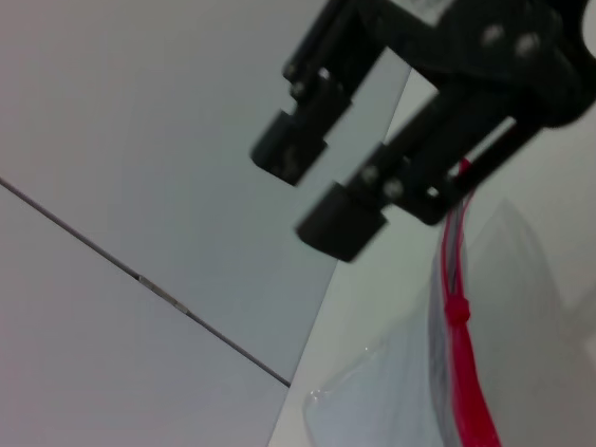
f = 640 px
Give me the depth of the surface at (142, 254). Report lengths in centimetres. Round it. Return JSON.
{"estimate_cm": 43}

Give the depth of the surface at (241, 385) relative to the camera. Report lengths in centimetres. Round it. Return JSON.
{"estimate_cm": 48}

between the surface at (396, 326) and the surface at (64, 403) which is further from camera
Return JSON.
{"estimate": "surface at (396, 326)"}

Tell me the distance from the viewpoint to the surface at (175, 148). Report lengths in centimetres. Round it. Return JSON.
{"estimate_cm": 46}

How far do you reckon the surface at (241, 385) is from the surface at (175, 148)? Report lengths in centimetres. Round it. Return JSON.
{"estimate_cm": 18}

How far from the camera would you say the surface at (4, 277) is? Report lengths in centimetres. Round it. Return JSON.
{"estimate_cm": 37}

